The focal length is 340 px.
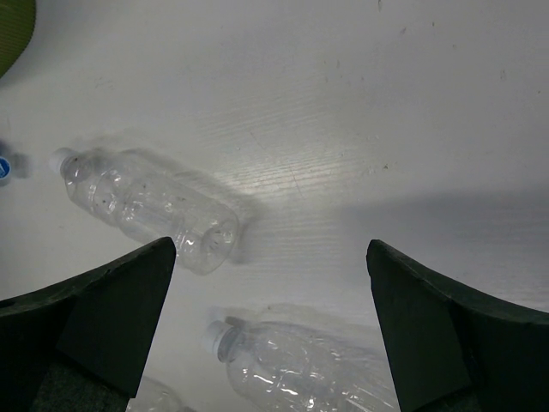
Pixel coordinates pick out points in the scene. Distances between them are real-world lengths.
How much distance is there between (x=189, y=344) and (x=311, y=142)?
240 mm

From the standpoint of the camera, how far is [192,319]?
0.341 m

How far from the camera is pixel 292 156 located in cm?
28.1

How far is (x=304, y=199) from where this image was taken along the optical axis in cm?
28.2

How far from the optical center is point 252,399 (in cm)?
32.5

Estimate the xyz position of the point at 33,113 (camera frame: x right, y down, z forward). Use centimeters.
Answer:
(-30.0, -10.8, 40.0)

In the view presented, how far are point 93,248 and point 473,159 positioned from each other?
1.287 feet

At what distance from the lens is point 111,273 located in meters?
0.101

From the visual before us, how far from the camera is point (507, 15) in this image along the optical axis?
0.214 meters

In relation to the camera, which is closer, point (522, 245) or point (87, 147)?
point (522, 245)

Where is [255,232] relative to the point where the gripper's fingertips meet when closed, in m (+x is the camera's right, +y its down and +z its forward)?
(-0.018, 0.007, 0.153)

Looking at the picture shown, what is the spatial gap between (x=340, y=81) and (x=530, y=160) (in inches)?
5.57

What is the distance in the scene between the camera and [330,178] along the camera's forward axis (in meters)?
0.271

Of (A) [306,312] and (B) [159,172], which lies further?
(B) [159,172]

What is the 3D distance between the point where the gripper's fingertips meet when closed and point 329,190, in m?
0.134

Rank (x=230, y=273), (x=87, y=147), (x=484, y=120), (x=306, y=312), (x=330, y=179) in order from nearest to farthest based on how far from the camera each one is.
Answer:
(x=484, y=120), (x=330, y=179), (x=306, y=312), (x=230, y=273), (x=87, y=147)

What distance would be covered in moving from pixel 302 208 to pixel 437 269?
0.114m

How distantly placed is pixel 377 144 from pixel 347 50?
0.075 meters

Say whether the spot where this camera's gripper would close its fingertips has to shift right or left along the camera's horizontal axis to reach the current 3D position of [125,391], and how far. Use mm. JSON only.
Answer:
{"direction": "left", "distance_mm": 44}

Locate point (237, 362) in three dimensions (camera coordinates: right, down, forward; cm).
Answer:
(-4.3, 15.3, 32.3)

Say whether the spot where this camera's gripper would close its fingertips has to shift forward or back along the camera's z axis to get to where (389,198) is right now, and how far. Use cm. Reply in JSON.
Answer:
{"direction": "forward", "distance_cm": 10.7}

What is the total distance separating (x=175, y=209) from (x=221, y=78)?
128 mm

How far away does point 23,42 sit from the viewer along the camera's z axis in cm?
38.7

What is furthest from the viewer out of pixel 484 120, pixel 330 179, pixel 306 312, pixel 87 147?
pixel 87 147

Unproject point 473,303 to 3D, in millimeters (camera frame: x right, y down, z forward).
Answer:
(44, 23, 77)

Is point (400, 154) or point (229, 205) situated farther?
point (229, 205)

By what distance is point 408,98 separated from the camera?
0.242 m
